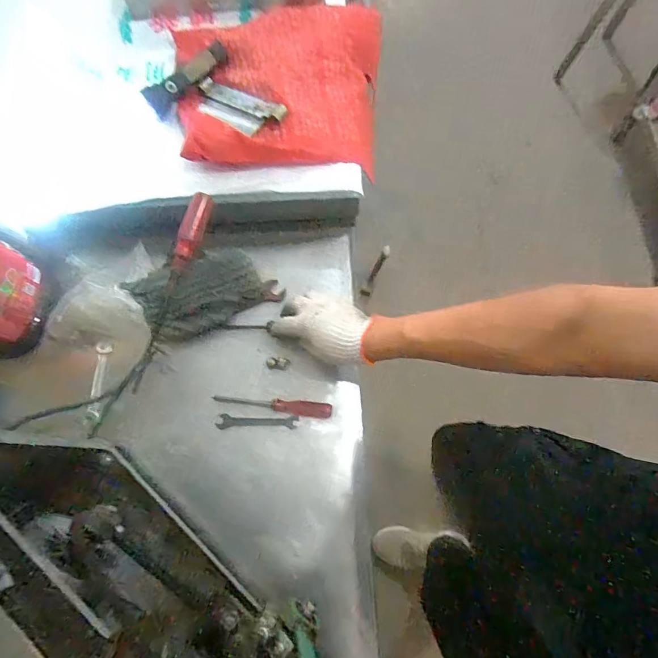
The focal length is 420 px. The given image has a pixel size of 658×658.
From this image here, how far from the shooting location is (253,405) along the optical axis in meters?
0.60

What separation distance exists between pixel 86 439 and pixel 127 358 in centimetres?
12.0

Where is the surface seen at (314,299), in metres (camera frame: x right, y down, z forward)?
(-0.020, -0.041, 0.567)

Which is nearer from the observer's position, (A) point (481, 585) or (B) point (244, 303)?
(A) point (481, 585)

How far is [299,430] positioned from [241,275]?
9.79 inches

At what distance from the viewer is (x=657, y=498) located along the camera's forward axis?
422 millimetres

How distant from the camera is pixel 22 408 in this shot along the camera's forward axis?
0.56 metres

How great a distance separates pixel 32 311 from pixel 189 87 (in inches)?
16.53

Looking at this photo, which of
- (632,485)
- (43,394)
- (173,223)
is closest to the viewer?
(632,485)

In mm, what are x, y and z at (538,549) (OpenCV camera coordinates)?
(234, 247, 466)

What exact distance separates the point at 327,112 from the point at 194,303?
371mm

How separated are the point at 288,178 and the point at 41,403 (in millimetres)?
480

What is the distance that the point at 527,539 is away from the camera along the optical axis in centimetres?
48.0

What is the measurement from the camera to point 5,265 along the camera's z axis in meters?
0.57

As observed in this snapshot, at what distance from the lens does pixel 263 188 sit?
63.8 cm

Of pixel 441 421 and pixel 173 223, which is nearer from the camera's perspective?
pixel 173 223

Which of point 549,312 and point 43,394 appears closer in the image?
point 549,312

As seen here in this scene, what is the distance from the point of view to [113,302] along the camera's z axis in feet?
1.95

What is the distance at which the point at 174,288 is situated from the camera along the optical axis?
1.993 feet

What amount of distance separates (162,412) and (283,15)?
67.5 cm

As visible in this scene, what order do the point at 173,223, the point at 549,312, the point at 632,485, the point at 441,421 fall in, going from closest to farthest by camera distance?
the point at 549,312 < the point at 632,485 < the point at 173,223 < the point at 441,421

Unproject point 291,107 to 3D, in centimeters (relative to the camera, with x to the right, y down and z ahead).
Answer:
(-5.8, -34.1, 63.9)

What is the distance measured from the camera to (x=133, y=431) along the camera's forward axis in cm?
58.3
